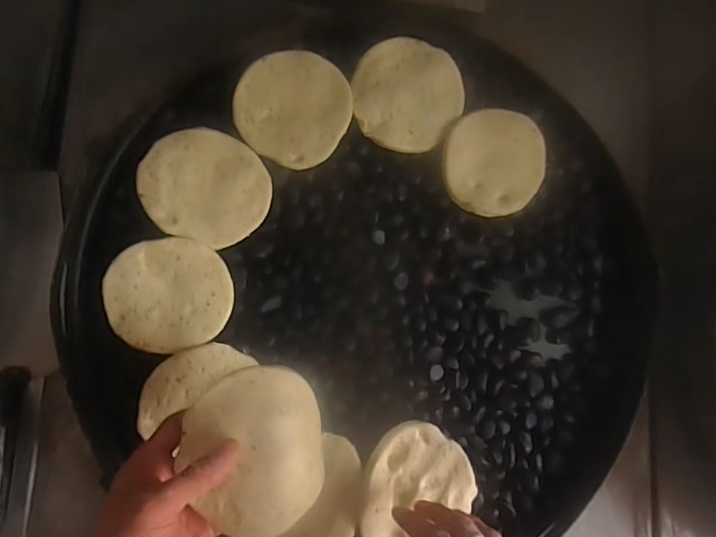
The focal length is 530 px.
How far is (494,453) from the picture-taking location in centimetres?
50.8

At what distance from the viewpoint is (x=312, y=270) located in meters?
0.511

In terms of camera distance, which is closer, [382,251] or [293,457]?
[293,457]

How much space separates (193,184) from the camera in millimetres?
488

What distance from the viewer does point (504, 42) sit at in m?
0.600

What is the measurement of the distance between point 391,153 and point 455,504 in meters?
0.342

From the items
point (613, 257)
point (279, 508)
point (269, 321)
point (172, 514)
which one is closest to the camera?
point (172, 514)

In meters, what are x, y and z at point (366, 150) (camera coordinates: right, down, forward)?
(0.008, -0.120, 0.533)

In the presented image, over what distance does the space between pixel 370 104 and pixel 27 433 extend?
0.453 m

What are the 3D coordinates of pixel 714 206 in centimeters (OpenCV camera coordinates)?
(38.8, -6.7, 57.1)

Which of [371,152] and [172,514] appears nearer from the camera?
[172,514]

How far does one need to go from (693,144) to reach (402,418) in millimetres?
465

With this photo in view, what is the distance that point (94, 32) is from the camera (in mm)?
548

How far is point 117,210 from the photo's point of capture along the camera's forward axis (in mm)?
487

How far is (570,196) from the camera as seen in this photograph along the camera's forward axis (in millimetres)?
552

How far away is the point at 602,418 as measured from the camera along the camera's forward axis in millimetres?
512

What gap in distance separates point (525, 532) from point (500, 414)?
4.30 inches

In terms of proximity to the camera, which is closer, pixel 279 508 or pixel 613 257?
pixel 279 508

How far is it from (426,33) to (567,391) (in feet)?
1.316

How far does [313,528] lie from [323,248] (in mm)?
253

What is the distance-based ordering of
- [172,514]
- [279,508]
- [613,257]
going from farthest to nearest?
[613,257] → [279,508] → [172,514]

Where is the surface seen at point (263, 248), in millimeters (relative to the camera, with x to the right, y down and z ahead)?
(-91, -19, 505)

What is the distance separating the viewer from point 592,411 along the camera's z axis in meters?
0.518
